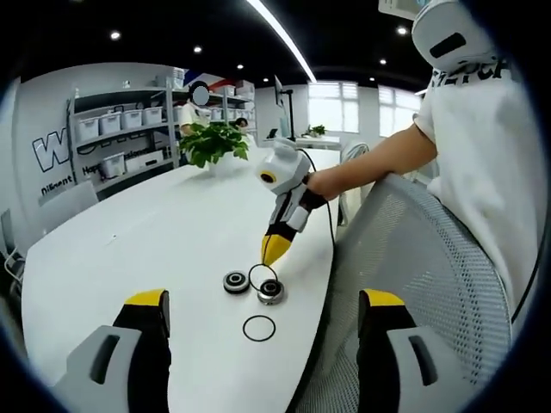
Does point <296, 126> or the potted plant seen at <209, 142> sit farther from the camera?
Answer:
point <296, 126>
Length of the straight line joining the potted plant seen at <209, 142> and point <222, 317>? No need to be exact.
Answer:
about 81 centimetres
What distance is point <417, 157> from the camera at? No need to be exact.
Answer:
about 25 centimetres
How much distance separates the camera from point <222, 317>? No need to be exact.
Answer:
about 23 centimetres
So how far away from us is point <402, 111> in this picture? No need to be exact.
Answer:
about 394 centimetres
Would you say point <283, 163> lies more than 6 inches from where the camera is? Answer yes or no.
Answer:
yes
